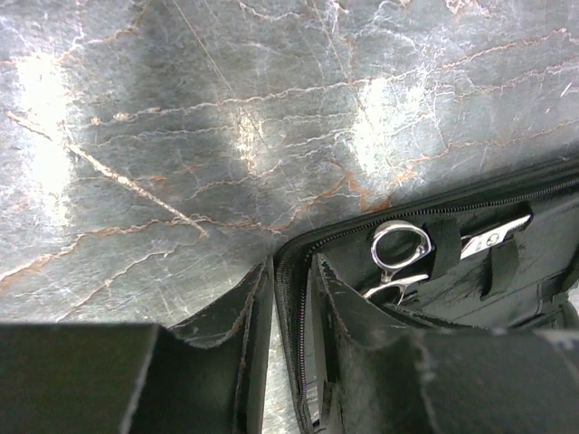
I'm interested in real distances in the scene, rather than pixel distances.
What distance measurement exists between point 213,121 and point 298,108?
0.101ft

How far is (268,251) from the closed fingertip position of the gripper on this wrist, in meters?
0.011

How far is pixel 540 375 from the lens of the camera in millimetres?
31

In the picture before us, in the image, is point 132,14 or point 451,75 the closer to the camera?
point 132,14

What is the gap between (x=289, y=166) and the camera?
0.446 feet

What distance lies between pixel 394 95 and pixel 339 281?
3.14 inches

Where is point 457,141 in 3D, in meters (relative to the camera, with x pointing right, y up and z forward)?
(0.076, 0.036, 0.164)

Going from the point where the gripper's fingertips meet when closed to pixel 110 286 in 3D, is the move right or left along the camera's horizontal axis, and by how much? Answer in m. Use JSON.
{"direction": "left", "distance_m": 0.066}

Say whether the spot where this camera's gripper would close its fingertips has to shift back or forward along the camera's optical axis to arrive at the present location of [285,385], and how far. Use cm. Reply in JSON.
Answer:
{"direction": "forward", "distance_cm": 4.1}

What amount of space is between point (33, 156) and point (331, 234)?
4.27 inches

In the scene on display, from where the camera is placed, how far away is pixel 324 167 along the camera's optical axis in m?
0.142

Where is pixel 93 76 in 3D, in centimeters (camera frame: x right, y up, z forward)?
(-5.7, 4.1, 10.0)

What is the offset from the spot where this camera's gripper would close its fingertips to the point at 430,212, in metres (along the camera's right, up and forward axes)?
(0.065, 0.021, 0.017)

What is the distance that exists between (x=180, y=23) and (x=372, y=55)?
0.068 meters

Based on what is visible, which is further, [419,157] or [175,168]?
[419,157]

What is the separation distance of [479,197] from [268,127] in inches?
4.58

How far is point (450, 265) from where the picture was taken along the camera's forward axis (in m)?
0.180

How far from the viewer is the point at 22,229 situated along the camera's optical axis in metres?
0.110

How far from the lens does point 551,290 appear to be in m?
0.256

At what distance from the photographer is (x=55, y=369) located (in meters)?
0.032

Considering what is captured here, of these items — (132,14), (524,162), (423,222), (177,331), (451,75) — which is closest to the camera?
(177,331)

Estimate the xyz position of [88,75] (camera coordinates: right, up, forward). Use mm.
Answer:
(-59, 41, 99)

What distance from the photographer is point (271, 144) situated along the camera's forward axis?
0.425 ft

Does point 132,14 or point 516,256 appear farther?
point 516,256

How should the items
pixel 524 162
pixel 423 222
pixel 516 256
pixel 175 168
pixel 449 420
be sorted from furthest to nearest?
1. pixel 516 256
2. pixel 524 162
3. pixel 423 222
4. pixel 175 168
5. pixel 449 420

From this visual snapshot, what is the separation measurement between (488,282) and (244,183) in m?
0.169

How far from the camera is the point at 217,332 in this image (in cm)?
7.3
